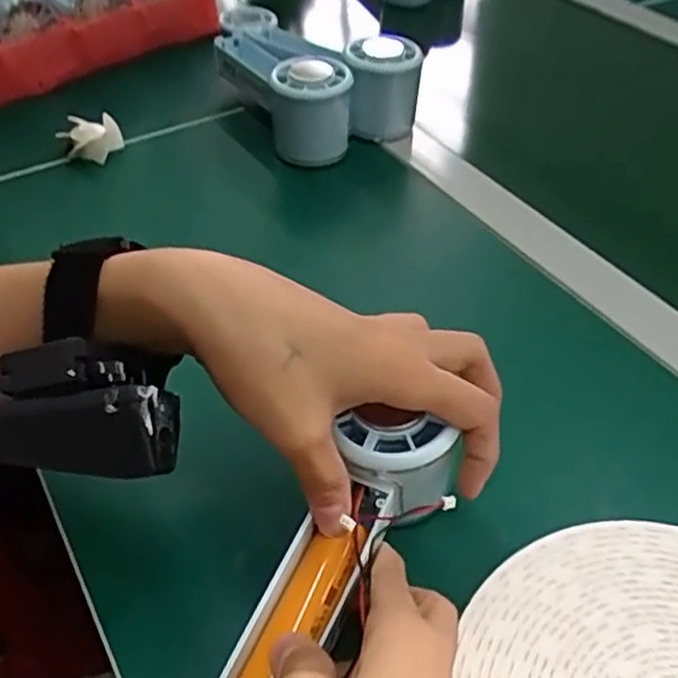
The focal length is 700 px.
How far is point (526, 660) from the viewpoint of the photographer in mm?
248

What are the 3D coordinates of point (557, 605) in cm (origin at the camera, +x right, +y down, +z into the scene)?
(8.2, 9.9, 26.2)

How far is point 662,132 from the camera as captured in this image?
662 millimetres

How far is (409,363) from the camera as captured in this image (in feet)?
0.830

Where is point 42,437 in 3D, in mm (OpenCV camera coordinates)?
(-95, 31, 225)

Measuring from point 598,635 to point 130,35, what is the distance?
0.576 m

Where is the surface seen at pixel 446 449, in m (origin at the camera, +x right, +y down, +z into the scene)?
(0.041, 0.042, 0.266)

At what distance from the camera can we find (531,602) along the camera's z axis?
0.862ft

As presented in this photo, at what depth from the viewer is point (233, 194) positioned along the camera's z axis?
508 mm

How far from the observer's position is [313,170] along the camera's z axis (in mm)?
494

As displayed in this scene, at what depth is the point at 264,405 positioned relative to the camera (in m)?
0.234

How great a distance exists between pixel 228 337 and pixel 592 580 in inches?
6.60

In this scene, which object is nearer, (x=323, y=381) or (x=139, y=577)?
(x=323, y=381)

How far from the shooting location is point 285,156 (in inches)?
20.28

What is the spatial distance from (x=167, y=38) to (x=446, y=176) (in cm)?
27.6

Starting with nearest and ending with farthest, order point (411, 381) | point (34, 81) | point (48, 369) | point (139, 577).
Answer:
point (48, 369) → point (411, 381) → point (139, 577) → point (34, 81)

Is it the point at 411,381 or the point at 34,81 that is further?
the point at 34,81

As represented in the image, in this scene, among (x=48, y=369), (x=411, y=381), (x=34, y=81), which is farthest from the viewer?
(x=34, y=81)

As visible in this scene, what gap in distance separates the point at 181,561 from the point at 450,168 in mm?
360

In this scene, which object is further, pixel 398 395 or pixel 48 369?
pixel 398 395

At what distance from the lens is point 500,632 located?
10.05 inches

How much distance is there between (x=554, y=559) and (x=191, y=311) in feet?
0.554
